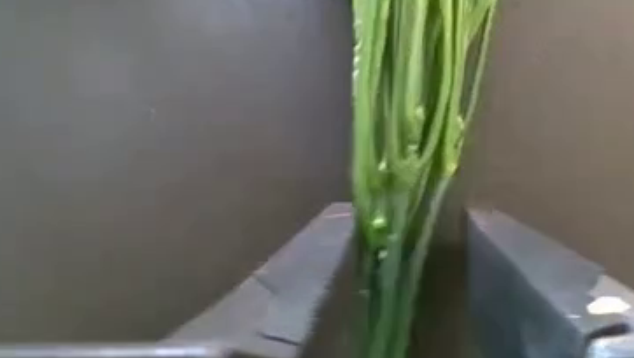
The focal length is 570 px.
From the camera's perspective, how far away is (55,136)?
0.417ft

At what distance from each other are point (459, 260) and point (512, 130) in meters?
0.032

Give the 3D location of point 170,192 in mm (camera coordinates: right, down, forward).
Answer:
(-31, 3, 125)

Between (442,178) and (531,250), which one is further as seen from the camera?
(442,178)

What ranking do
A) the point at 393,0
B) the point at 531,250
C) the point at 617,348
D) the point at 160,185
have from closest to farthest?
the point at 617,348
the point at 531,250
the point at 393,0
the point at 160,185

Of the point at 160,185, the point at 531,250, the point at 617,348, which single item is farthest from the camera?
the point at 160,185

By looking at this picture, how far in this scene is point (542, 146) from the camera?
0.125 m

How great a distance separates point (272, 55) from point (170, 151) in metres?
0.031

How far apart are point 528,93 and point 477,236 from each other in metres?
0.050

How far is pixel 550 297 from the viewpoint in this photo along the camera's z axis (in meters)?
0.068

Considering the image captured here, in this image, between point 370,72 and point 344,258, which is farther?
point 370,72

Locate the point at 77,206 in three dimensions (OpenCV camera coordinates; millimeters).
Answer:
(-50, 5, 125)

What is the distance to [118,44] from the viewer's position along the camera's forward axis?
0.426ft

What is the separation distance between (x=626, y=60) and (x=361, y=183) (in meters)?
0.073

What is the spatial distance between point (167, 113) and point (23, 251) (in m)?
0.040

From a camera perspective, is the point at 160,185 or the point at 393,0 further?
the point at 160,185

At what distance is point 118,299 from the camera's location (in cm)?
12.2

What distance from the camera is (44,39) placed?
0.130 metres

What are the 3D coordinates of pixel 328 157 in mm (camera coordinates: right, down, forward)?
(3, -5, 126)

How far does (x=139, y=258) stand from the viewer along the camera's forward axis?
123 mm

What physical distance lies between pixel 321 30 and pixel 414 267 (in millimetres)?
56

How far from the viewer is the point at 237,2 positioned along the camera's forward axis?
13.1 centimetres

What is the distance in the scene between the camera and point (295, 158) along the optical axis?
0.412ft
